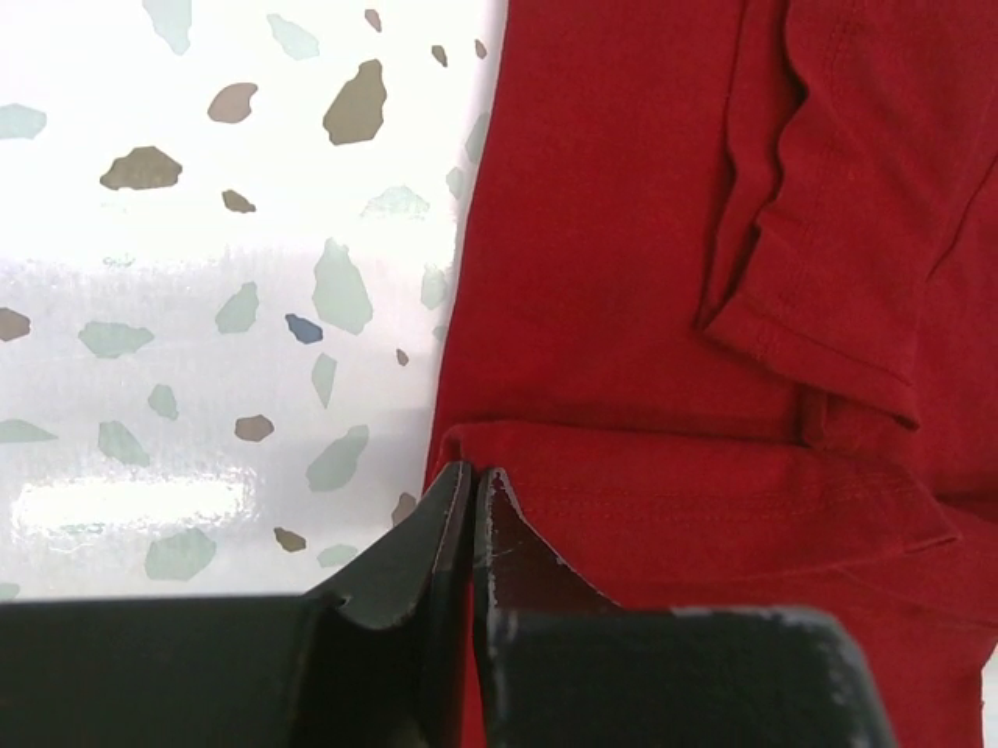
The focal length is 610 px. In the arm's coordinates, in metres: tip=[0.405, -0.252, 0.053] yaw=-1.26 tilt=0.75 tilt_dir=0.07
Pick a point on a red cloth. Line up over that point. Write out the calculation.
Red cloth: pixel (624, 234)
Spot straight below the gripper: (460, 455)
Offset right in the image ~ 0.048 m
Offset up in the image ~ 0.062 m
Image right, in the arm's axes = (cos(yaw), sin(yaw)) = (cos(-1.26), sin(-1.26)) = (0.306, -0.952)
Image up, in the arm's axes = (-sin(yaw), cos(yaw)) = (0.952, 0.306)
Move = offset right * image right + offset up * image up = 0.048 * (0.306, -0.952) + 0.062 * (0.952, 0.306) = (0.074, -0.027) m
Target = tip + move = (0.405, -0.252) + (0.074, -0.027) = (0.479, -0.279) m
Length of the move = sqrt(0.074**2 + (-0.027)**2) = 0.079 m
Lined up before the move (within 0.02 m)? 0.079 >= 0.02, so no
